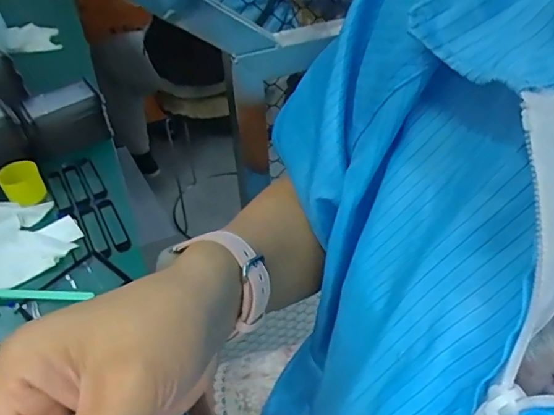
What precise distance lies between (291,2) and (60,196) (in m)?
0.32

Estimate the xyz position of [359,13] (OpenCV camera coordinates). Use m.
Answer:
(0.043, -0.102, 0.261)

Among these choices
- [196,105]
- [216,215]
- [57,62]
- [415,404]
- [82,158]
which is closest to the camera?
[415,404]

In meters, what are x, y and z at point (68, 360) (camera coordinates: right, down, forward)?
(-0.070, 0.052, 0.165)

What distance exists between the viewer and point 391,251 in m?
0.23

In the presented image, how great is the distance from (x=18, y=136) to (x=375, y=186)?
420 mm

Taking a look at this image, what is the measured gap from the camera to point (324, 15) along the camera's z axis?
1.302ft

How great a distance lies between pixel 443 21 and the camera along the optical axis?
18.2 centimetres

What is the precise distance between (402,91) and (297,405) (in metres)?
0.31

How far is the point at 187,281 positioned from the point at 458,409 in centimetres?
11.2

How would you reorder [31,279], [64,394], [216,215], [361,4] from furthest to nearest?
[216,215]
[31,279]
[361,4]
[64,394]

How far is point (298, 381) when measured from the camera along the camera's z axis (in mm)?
434

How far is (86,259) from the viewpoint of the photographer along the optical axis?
0.45m

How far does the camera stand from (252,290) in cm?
25.2

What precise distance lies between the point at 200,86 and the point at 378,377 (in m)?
1.10

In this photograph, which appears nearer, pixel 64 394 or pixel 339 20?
pixel 64 394

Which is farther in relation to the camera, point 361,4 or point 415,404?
point 361,4

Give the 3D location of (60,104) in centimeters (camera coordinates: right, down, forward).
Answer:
(-24.3, -11.7, 54.8)

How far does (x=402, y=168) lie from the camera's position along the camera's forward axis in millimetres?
225

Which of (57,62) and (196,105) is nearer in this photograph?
(57,62)

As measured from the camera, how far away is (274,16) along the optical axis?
15.00 inches

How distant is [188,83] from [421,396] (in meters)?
1.10

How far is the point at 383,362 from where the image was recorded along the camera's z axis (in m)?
0.21
